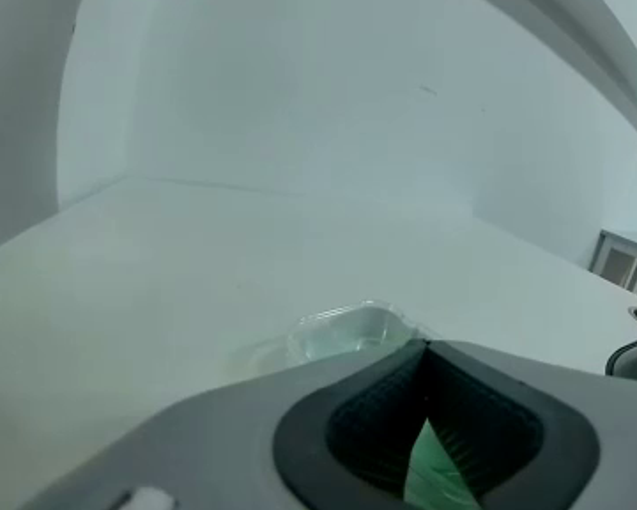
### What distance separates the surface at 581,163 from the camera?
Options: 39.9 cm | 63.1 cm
63.1 cm

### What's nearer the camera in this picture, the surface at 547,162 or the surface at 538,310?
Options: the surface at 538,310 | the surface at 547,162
the surface at 538,310

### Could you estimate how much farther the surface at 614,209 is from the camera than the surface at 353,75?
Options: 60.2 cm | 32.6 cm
32.6 cm

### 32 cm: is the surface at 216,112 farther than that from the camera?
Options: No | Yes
Yes

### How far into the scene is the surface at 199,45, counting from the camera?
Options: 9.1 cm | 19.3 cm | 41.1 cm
41.1 cm

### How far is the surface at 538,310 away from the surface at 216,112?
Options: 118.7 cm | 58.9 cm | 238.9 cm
58.9 cm

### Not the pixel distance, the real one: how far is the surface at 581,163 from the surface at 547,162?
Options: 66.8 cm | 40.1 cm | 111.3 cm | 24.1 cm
24.1 cm

